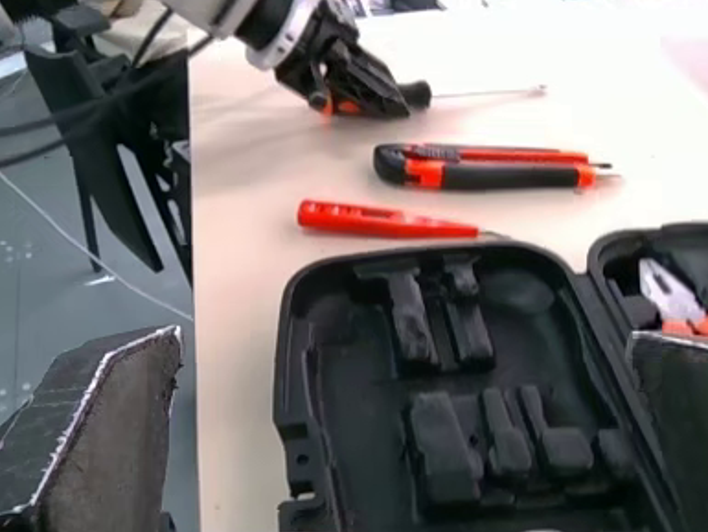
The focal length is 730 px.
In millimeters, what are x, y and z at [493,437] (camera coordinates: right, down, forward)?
(54, 66, 278)

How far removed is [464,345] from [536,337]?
3.4cm

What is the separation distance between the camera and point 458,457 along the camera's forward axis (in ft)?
0.888

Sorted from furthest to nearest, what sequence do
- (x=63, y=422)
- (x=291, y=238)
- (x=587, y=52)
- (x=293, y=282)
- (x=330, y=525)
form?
1. (x=587, y=52)
2. (x=291, y=238)
3. (x=293, y=282)
4. (x=330, y=525)
5. (x=63, y=422)

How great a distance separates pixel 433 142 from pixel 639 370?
1.372 feet

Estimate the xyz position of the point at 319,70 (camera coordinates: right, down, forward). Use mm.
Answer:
(-22, -127, 491)

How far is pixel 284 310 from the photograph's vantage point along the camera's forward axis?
33.1 cm

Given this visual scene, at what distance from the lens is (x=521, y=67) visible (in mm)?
604

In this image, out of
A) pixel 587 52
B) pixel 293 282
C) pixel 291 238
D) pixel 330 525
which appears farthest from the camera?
pixel 587 52

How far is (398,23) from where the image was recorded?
2.254ft

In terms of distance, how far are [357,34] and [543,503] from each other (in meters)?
0.334

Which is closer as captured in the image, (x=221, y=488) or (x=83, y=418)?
(x=83, y=418)

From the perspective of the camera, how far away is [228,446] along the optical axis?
12.17 inches

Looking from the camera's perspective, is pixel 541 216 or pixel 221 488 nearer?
pixel 221 488

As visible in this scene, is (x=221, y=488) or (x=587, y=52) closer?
(x=221, y=488)

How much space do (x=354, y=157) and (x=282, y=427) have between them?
0.256 meters

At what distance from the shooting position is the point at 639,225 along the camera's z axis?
1.393ft

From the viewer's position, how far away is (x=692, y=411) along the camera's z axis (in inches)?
3.36

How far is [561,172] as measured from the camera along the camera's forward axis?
18.05 inches

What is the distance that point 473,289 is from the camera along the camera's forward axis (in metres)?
0.350

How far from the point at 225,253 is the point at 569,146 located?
243mm

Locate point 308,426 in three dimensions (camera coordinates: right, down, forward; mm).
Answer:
(-17, 62, 279)

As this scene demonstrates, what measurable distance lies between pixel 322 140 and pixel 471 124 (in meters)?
0.107
